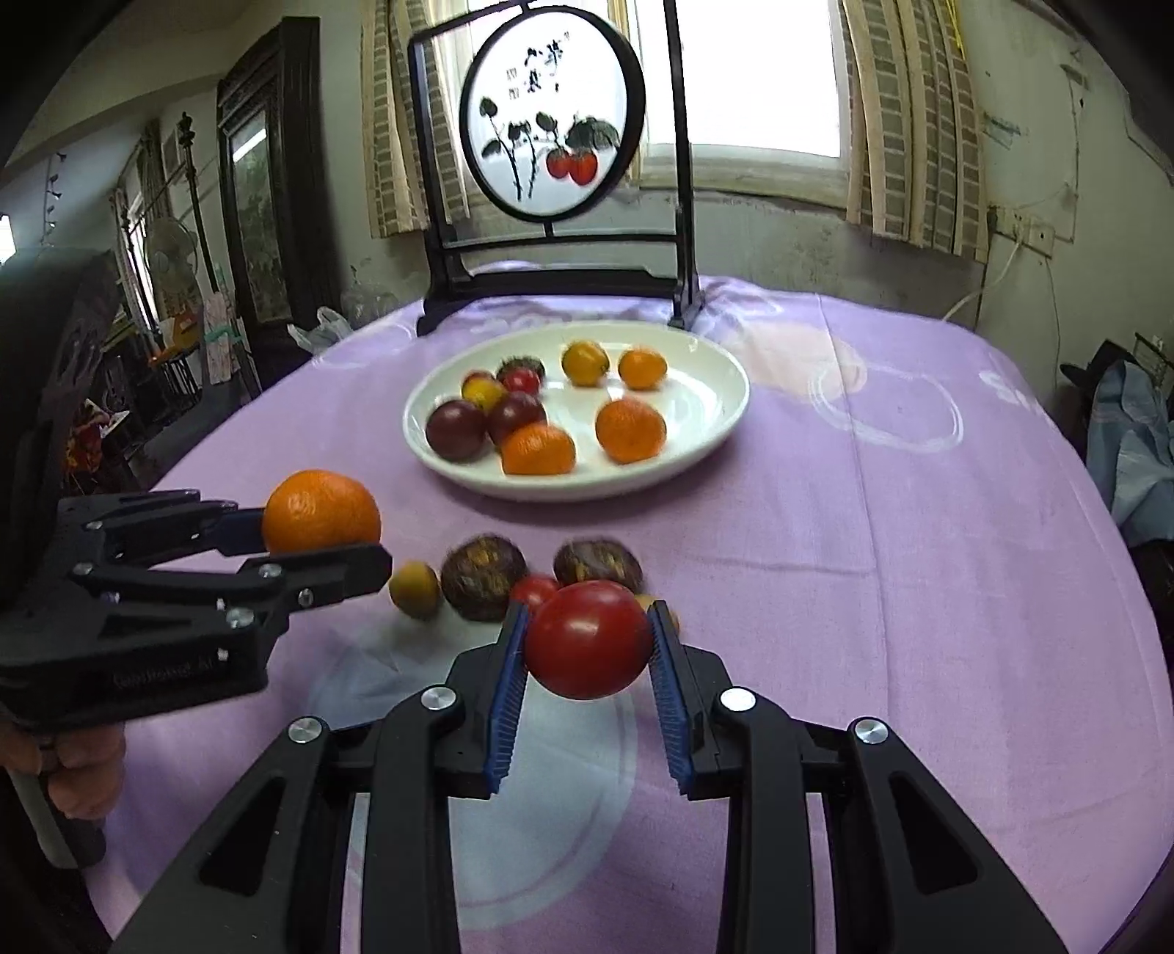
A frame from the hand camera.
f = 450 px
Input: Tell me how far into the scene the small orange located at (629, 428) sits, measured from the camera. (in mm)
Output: I'd say 263mm.
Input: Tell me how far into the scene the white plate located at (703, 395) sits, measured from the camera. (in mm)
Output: I'd say 336mm.
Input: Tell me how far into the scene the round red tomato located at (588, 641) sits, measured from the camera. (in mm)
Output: I'd say 99mm.
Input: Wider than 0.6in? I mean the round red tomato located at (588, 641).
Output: yep
